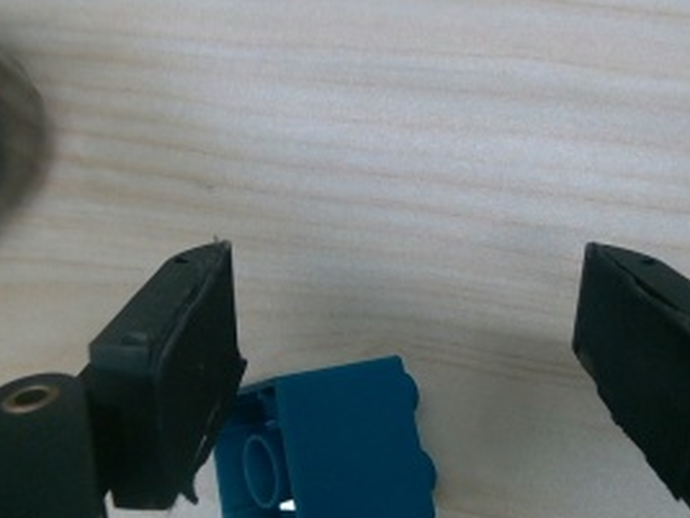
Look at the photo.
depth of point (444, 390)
Roughly 12.3 centimetres from the viewpoint.
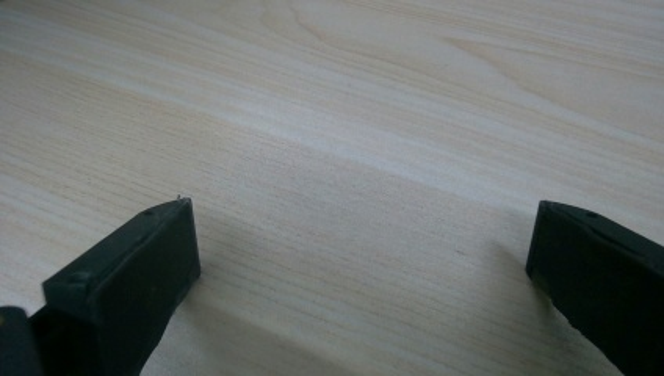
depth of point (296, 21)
Roughly 14.5 centimetres from the viewpoint.
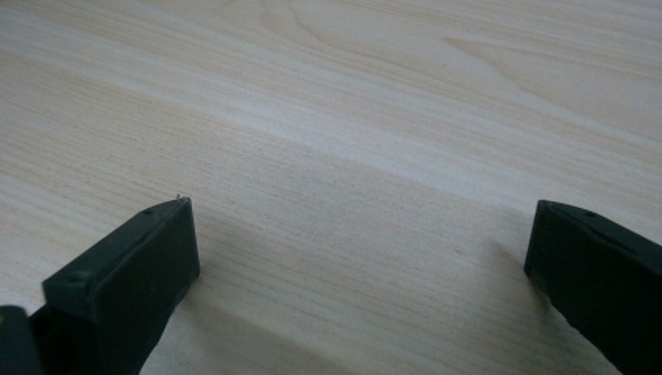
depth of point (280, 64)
Roughly 13.3 centimetres from the viewpoint.
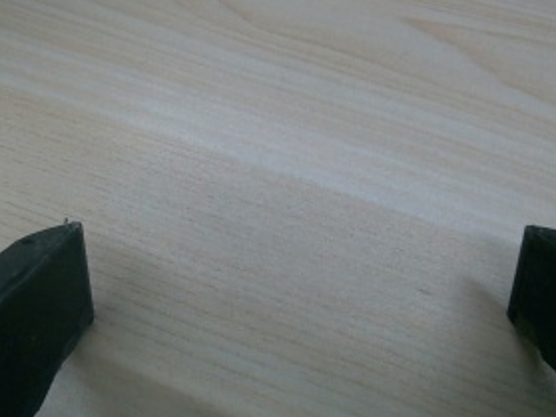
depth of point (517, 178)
Roughly 11.5 centimetres from the viewpoint.
